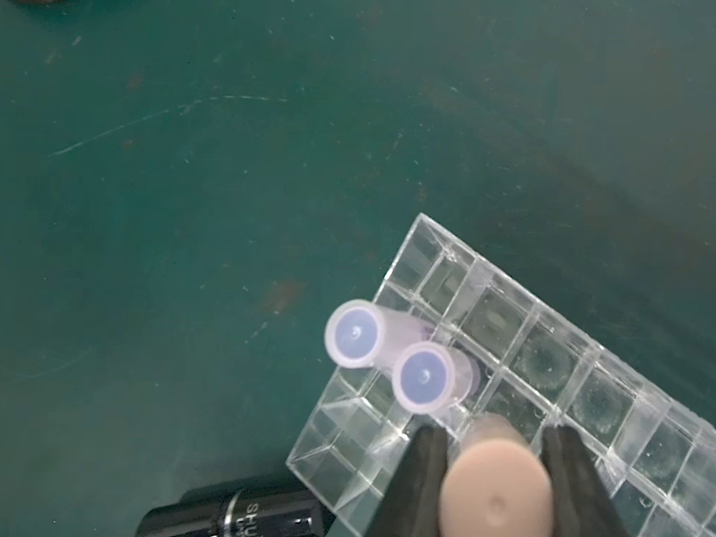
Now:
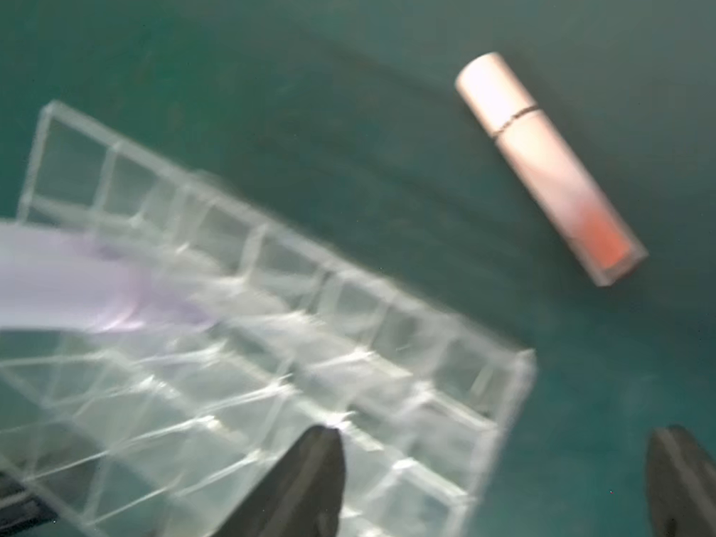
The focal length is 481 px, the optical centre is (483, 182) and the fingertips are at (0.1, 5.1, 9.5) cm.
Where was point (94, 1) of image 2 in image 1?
[354, 80]
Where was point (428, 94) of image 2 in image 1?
[644, 213]
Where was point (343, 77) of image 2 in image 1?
[572, 185]
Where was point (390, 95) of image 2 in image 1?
[614, 209]
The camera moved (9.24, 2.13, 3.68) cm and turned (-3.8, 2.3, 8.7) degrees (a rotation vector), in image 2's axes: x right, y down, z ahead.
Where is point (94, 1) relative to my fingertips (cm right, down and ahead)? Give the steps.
In image 1: (354, 80)
Lens distortion: small
With the camera's turn undone = (354, 80) rotated by (3.8, -2.3, -8.7) degrees = (314, 68)
Parallax in x = 314 - 94 = 220 px
Pixels from centre = 314 - 483 = -169 px
Depth = (focal length * move right - pixels from centre * move ahead) / parallax = (481 * 9.24 - (-169) * 3.68) / 220 = (4444.44 - (-621.92)) / 220 = 5066.36 / 220 = 23.0 cm
Right of the camera ~ -18.8 cm
Down from the camera ~ -8.1 cm
Offset = (right, down, depth) - fingertips = (-18.8, -8.1, 23.0) - (0.1, 5.1, 9.5) = (-18.9, -13.2, 13.5) cm
Would the fingertips close on that exact spot? no
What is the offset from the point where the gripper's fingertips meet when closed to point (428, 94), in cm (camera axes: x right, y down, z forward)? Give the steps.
In image 1: (644, 213)
Lens distortion: small
With the camera's turn undone = (644, 213) rotated by (3.8, -2.3, -8.7) degrees = (623, 158)
Parallax in x = 623 - 428 = 195 px
Pixels from centre = 623 - 483 = 140 px
Depth = (focal length * move right - pixels from centre * move ahead) / parallax = (481 * 9.24 - 140 * 3.68) / 195 = (4444.44 - 515.2) / 195 = 3929.24 / 195 = 20.1 cm
Right of the camera ~ -2.3 cm
Down from the camera ~ -3.5 cm
Offset = (right, down, depth) - fingertips = (-2.3, -3.5, 20.1) - (0.1, 5.1, 9.5) = (-2.4, -8.6, 10.6) cm
Would the fingertips close on that exact spot? no
